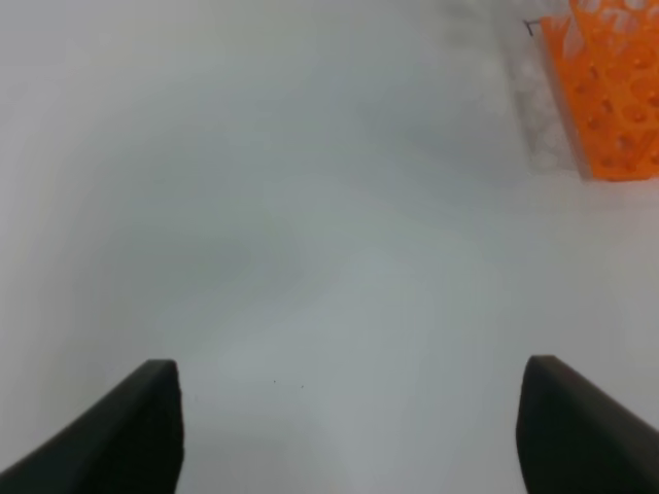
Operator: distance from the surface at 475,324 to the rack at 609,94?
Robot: 163 millimeters
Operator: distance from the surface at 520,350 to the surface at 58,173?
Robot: 323 millimeters
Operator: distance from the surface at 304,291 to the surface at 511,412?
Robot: 141 millimeters
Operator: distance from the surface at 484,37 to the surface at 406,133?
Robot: 109 millimeters
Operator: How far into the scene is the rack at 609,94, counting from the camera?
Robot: 385 millimeters
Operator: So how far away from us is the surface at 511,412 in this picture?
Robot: 359 millimeters
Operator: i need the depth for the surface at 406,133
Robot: 441 millimeters
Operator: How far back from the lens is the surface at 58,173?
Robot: 427 millimeters
